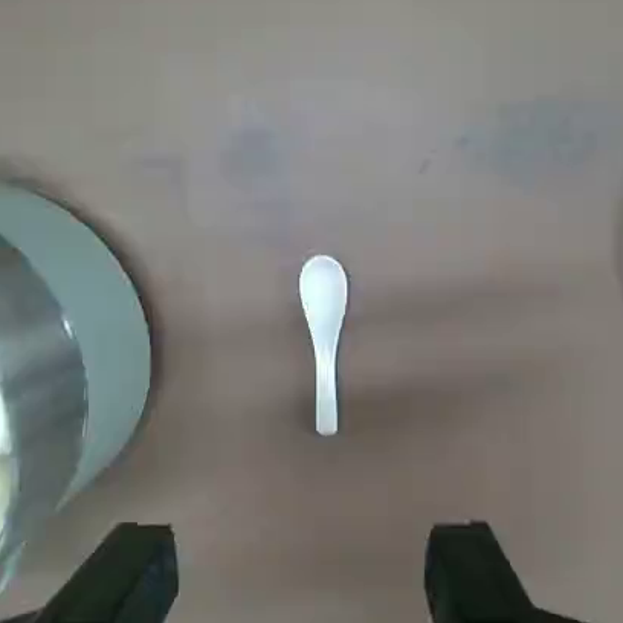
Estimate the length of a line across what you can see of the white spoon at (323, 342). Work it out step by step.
Physical size ≈ 14.6 cm
Edge pixels: (323, 255), (323, 435)
Apparent size = 435 − 255 = 180 px
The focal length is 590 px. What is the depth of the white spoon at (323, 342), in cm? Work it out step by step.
Depth = focal length × physical size / apparent size = 590 × 14.6 / 180 = 47.9 cm
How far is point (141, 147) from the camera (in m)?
0.44
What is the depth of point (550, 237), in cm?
45.6
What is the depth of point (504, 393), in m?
0.48
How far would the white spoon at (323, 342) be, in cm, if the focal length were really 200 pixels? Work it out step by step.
Depth = focal length × physical size / apparent size = 200 × 14.6 / 180 = 16.2 cm
